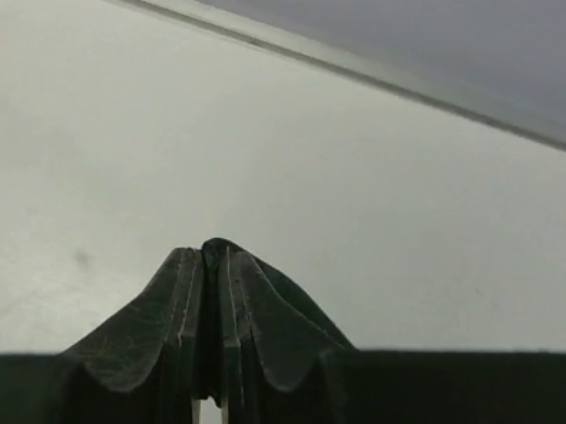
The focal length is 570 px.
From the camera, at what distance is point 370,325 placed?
0.511 metres

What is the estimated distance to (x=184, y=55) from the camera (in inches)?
21.99

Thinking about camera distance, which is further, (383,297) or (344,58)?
(344,58)

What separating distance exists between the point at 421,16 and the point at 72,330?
41.8 centimetres

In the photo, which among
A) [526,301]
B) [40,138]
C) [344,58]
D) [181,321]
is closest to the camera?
[181,321]

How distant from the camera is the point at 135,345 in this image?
0.080m

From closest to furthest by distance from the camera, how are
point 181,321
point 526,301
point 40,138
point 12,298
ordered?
point 181,321
point 12,298
point 40,138
point 526,301

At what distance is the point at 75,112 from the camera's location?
52.1cm

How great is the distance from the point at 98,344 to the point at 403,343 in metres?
0.460

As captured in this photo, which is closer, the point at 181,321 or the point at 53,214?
the point at 181,321

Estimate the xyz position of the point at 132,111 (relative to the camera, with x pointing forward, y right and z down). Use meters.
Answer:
(0.532, -0.146, -0.098)

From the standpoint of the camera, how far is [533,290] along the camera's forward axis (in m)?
0.547

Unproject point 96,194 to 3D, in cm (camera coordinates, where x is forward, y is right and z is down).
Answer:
(50.2, -17.1, -1.6)

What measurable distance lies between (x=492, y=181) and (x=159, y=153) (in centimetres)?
32.2

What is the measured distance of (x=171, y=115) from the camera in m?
0.537

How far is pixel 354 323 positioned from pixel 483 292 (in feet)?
0.406

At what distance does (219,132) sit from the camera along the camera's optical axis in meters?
0.540

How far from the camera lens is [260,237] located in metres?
0.517

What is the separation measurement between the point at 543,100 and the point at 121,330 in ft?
1.948

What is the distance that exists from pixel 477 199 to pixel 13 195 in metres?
0.436

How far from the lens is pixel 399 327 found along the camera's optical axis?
51.5 centimetres

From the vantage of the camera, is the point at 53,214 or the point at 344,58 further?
the point at 344,58

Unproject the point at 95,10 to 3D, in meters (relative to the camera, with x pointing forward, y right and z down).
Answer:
(0.557, -0.195, -0.210)
